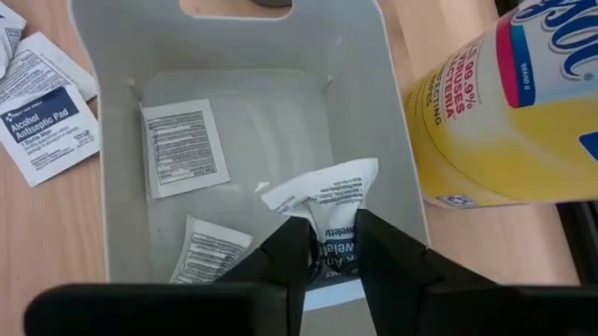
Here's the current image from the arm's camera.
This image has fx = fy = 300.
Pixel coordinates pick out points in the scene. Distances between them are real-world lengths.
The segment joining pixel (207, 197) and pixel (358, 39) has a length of thirteen centimetres.
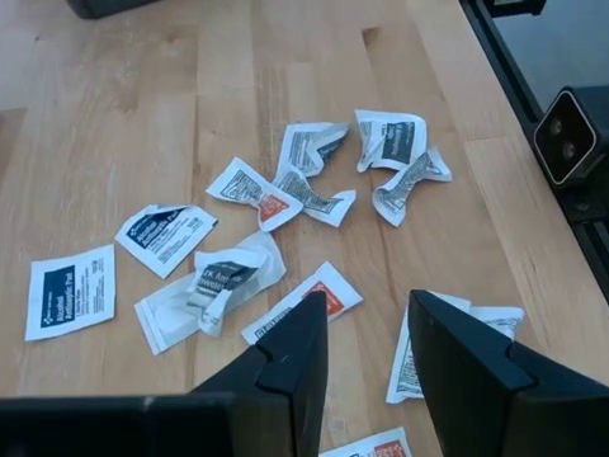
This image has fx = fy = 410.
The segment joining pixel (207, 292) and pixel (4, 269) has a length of fourteen centimetres.
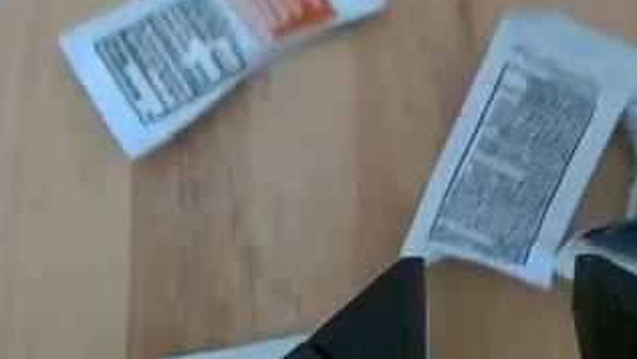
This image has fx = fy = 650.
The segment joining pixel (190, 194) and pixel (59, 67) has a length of four centimetres.
